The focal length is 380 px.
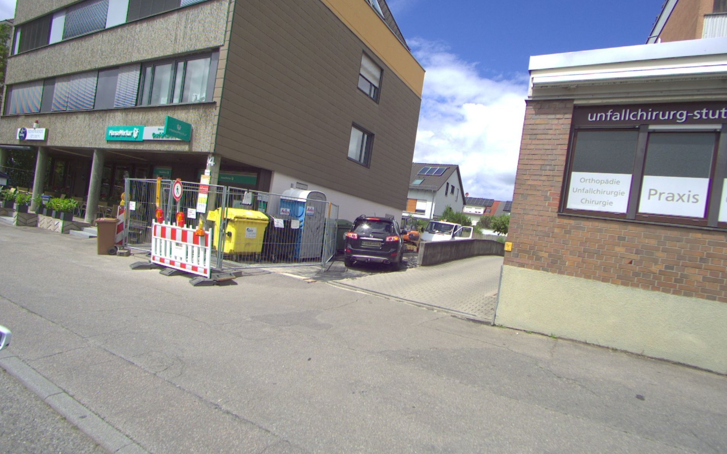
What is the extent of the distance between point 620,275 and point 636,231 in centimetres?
70

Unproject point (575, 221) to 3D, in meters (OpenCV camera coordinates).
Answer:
(3.45, -0.09, 6.15)

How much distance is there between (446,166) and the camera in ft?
169

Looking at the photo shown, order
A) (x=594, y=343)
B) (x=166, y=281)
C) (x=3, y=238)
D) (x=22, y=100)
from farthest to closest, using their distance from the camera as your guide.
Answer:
(x=22, y=100) > (x=3, y=238) > (x=166, y=281) > (x=594, y=343)

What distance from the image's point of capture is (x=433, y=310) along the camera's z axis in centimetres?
744

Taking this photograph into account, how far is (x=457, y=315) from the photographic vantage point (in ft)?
23.7

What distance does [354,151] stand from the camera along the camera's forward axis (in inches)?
696

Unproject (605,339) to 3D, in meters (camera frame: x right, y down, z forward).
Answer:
(3.75, 1.68, 5.81)

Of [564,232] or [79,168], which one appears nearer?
[564,232]

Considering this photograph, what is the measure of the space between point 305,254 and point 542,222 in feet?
27.0

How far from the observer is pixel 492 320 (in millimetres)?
6926

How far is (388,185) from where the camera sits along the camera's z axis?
20033 millimetres

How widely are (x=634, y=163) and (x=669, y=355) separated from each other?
9.22ft

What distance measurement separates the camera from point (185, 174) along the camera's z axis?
15.1 metres

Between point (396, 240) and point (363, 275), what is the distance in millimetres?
2288

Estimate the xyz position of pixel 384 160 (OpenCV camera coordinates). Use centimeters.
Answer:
(105, -325, 1934)

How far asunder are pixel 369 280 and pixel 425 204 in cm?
3811

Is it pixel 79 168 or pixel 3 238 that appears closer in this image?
pixel 3 238

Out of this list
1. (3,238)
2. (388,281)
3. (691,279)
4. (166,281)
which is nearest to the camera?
(691,279)

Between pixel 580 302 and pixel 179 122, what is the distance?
11.0 m

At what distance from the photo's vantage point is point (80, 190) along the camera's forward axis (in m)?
19.6

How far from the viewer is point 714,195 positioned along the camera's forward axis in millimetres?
5394

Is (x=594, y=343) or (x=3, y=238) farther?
(x=3, y=238)
